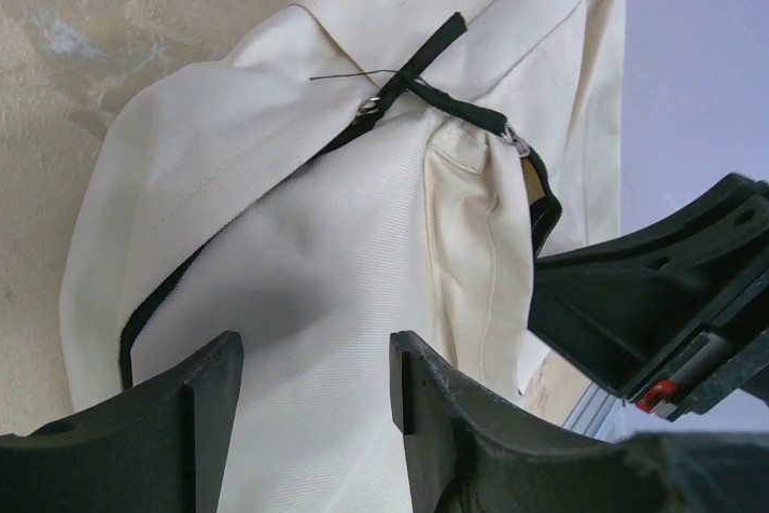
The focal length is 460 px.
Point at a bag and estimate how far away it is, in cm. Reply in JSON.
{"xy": [360, 243], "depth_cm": 16.9}
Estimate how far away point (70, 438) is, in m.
0.064
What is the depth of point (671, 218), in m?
0.215
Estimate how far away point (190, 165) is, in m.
0.160
